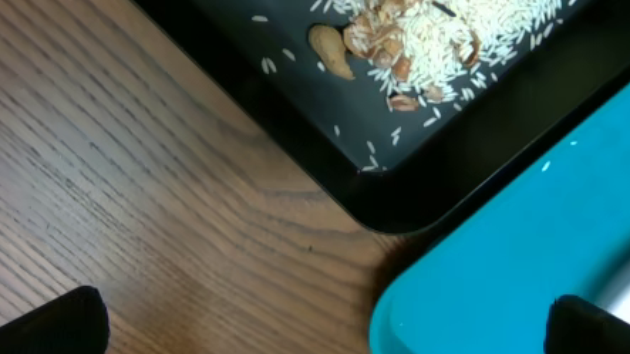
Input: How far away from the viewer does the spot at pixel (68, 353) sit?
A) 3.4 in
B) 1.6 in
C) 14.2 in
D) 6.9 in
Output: A)
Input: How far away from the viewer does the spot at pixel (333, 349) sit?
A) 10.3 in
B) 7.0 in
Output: A)
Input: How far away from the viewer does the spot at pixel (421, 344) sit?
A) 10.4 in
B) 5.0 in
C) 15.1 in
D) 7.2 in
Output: A)
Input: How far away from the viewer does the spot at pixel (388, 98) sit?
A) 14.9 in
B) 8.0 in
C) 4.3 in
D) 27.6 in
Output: B)
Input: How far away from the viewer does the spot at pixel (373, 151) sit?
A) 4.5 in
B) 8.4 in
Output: B)
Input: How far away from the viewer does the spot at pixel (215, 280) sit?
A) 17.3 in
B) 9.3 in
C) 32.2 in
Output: B)
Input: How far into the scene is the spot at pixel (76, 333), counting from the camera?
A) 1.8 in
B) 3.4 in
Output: B)
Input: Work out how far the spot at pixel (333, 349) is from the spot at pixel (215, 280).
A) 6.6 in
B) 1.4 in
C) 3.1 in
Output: C)
